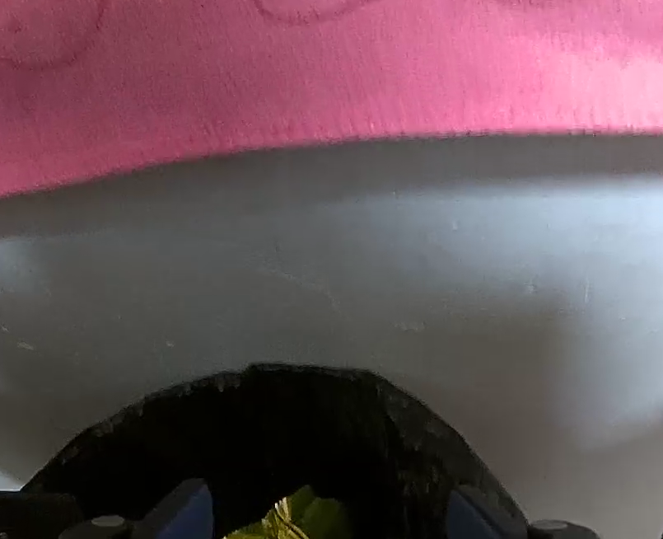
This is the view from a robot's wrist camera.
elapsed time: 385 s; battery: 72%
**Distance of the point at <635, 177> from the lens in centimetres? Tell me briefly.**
The depth at the point at <635, 177> is 21.8 centimeters.

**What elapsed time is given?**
The elapsed time given is 385 s.

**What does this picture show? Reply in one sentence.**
A pink cloth lies on a smooth grey surface, with a dark opening holding something shiny and yellow-green at the bottom, between the gripper's tips.

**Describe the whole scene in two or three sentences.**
A smooth grey surface with soft reflections fills the middle of the view, and pink fabric stretches across the top. At the bottom is a dark, rounded shape with a rough edge, with a shiny yellow-green item in it. Parts of the gripper show at the bottom on either side of that item.

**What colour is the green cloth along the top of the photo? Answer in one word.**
Pink

